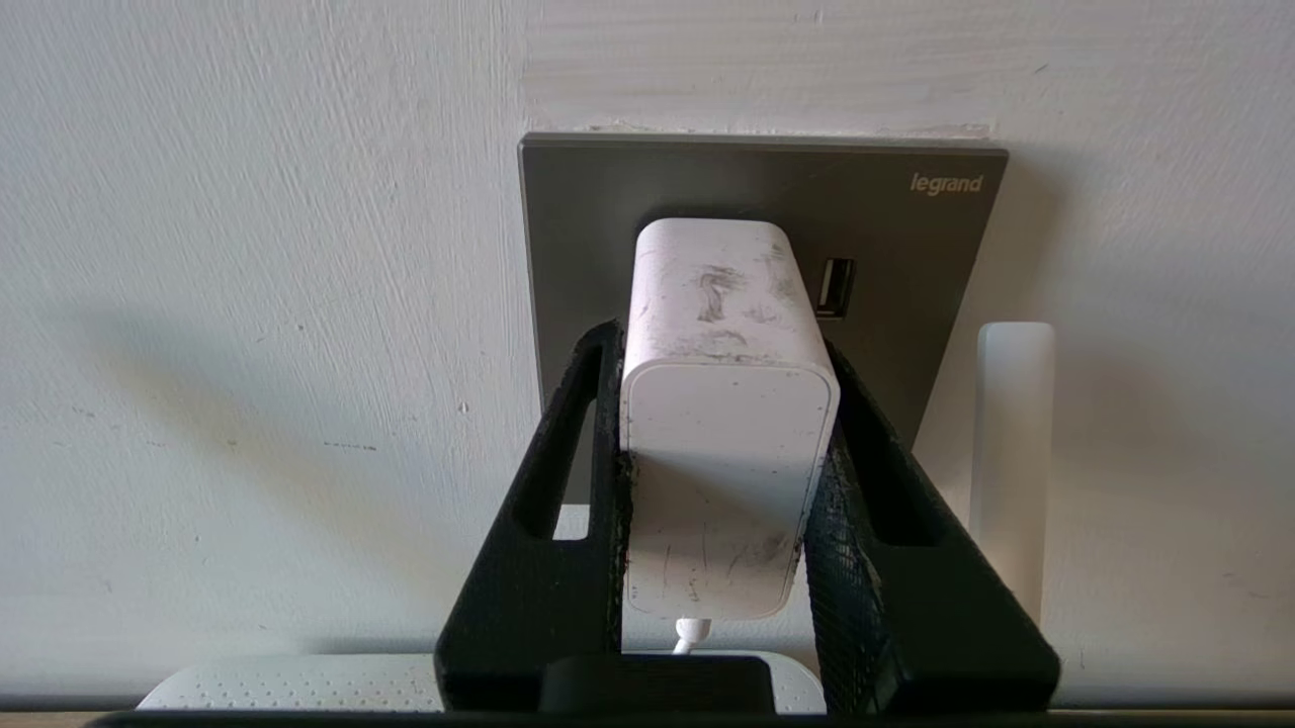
1. Sweeping a sheet leftward across the whole view, which ends up covered last: the dark grey wall socket at (911,253) or the white router at (293,684)? Return JSON.
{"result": "the white router"}
2. If you set aside whichever of the white adapter at (724,405) and the white router at (293,684) is farther from the camera, is the white adapter at (724,405) what remains? Return JSON.
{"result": "yes"}
3. If we keep only the pixel columns to the left of the white router at (293,684)'s center, is the white adapter at (724,405)'s center kept? Return JSON.
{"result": "no"}
